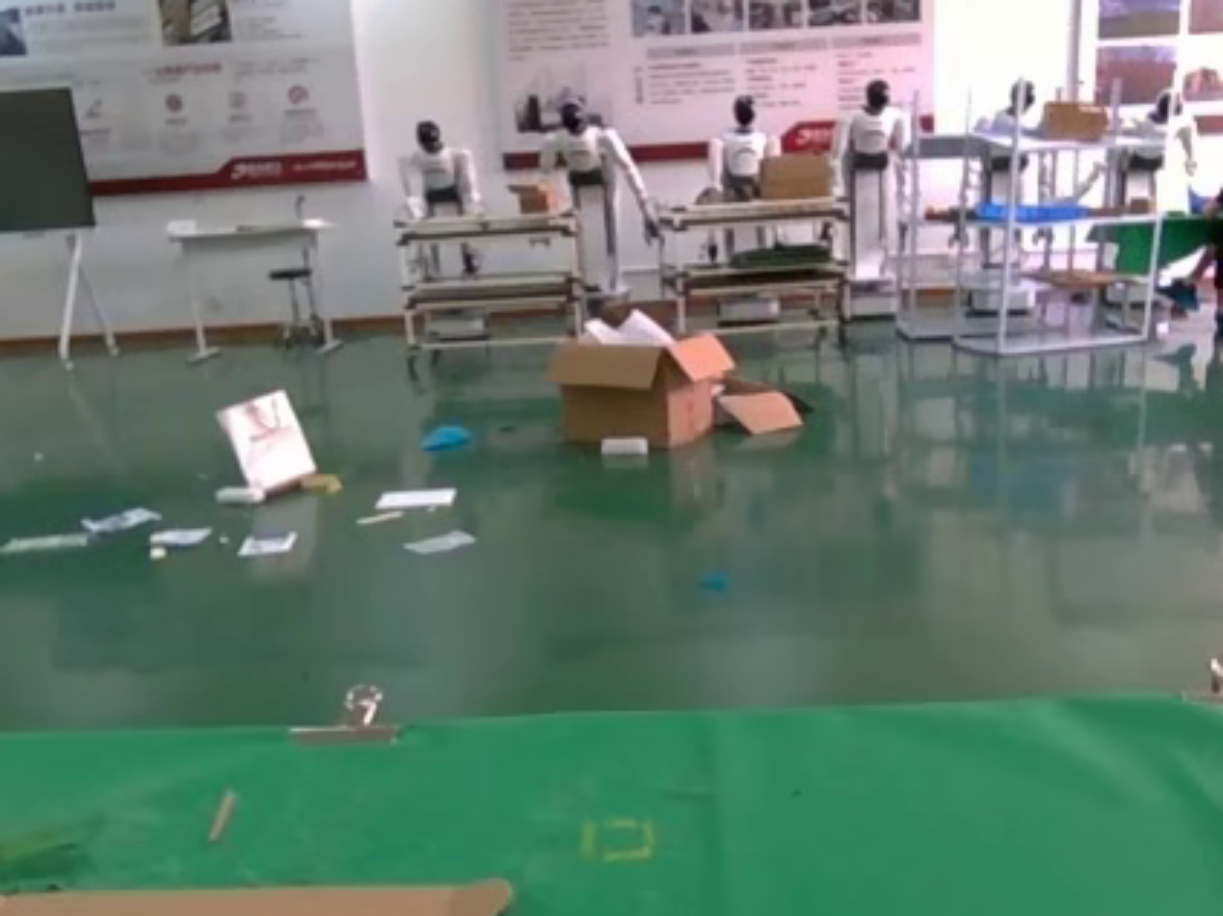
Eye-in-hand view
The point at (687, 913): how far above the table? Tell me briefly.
The point at (687, 913) is 0 mm above the table.
